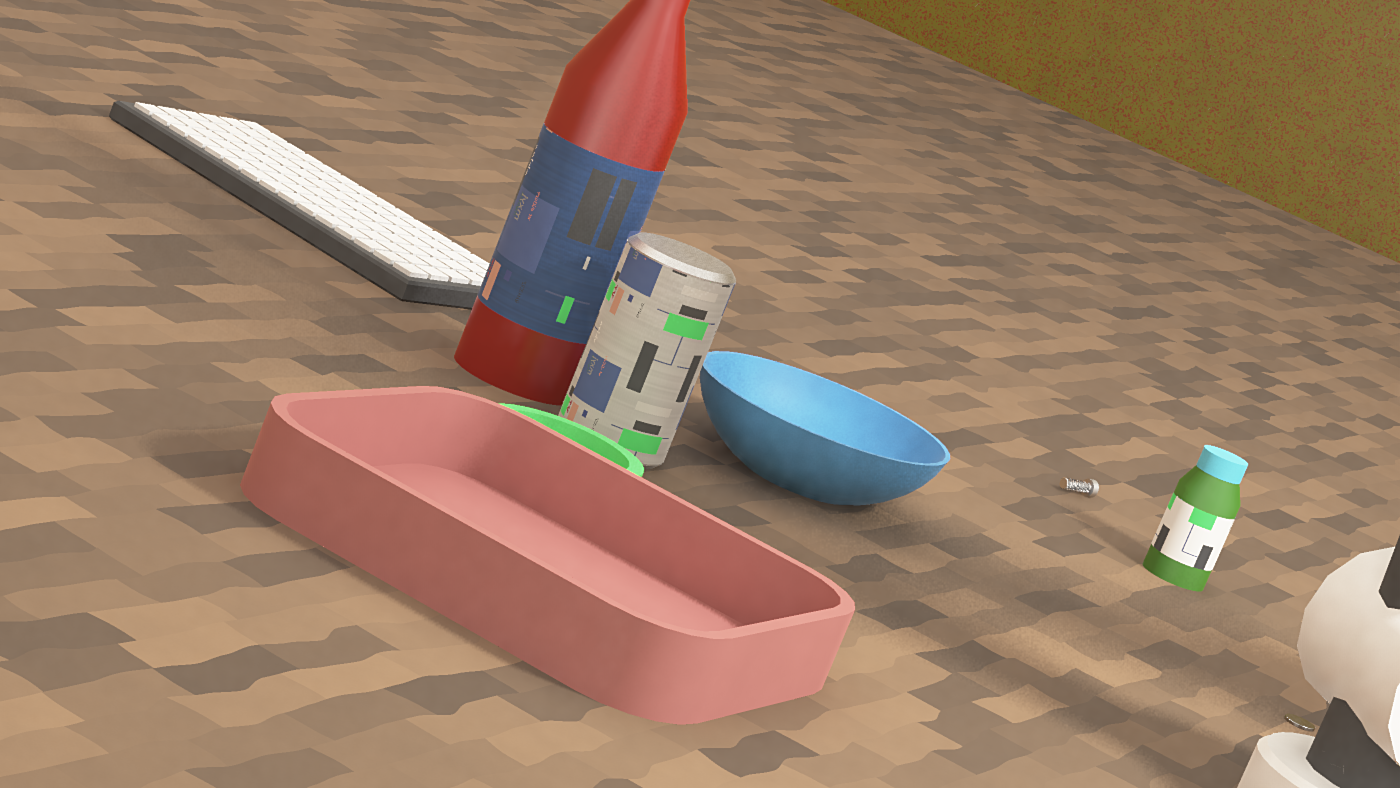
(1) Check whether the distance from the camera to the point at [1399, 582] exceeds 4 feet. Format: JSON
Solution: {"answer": true}
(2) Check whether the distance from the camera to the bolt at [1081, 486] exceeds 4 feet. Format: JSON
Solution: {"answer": true}
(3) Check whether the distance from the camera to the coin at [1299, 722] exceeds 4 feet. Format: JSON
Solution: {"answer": true}
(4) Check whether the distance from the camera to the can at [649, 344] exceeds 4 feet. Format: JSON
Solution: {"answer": true}
